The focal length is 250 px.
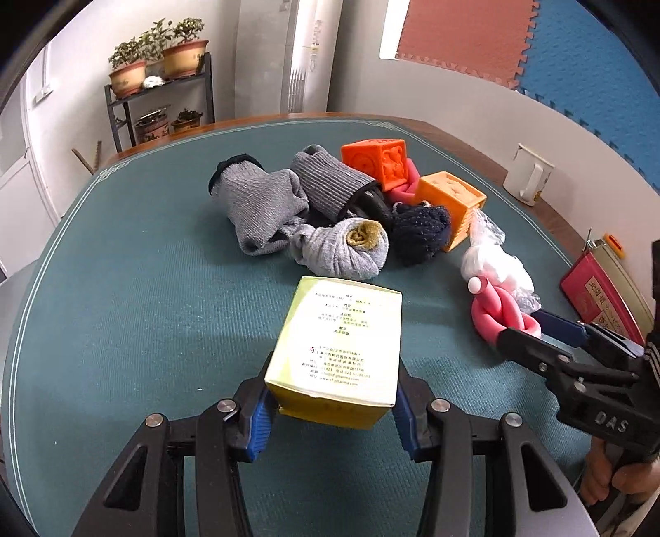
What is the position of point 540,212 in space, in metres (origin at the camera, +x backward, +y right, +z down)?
(-0.361, 0.412, -0.155)

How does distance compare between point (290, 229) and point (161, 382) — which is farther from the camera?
point (290, 229)

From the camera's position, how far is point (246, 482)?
97 millimetres

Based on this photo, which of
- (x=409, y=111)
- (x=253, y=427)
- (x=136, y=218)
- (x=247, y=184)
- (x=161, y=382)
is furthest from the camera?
(x=409, y=111)

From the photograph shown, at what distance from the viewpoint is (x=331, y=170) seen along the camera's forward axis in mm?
206

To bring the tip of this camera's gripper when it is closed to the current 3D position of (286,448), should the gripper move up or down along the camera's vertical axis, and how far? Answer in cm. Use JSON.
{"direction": "down", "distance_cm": 4.8}

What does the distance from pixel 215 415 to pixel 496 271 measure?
0.650 ft

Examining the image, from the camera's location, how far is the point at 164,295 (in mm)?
163

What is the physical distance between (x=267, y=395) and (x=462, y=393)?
4.81 inches

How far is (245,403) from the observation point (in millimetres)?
78

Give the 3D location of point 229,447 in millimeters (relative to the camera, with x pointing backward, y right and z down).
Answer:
(-60, -31, 47)

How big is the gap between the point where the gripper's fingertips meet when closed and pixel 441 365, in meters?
0.076

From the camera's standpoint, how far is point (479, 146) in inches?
22.00

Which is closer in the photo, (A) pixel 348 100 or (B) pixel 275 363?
(B) pixel 275 363

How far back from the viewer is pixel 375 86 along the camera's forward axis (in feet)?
2.853

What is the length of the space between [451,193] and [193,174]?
32.7 cm

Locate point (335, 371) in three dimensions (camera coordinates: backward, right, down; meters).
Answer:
(-0.084, 0.001, 0.028)

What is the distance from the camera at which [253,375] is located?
13.6cm

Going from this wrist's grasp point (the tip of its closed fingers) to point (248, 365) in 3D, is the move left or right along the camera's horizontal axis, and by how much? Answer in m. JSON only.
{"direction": "left", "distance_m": 0.050}

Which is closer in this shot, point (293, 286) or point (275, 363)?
point (275, 363)

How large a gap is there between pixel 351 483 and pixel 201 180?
0.352m

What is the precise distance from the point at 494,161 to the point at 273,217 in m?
0.671

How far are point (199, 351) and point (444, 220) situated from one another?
19.7cm

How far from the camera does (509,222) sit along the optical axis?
0.292m

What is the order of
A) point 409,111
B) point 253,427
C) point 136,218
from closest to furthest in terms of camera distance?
point 253,427
point 136,218
point 409,111

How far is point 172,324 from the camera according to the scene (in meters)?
0.149

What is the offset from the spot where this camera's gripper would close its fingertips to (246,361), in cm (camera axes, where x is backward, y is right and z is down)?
(-1.1, -5.2, 0.8)
